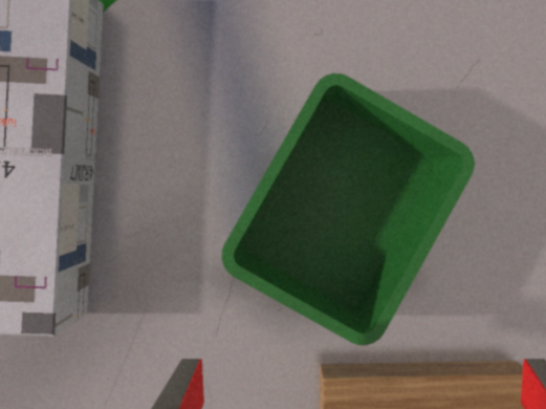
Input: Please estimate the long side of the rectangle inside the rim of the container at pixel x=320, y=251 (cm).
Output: 7.4 cm.
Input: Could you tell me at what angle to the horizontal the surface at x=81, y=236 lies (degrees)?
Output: 90°.
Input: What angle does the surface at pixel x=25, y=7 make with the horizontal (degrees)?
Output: 0°.
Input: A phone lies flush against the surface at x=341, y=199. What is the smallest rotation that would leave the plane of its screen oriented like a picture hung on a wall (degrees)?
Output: 90°.
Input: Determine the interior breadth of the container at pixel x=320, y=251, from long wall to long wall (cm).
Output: 5.7 cm.
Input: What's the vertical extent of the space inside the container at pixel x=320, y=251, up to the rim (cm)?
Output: 4.2 cm.
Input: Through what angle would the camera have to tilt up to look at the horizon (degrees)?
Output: 87°.
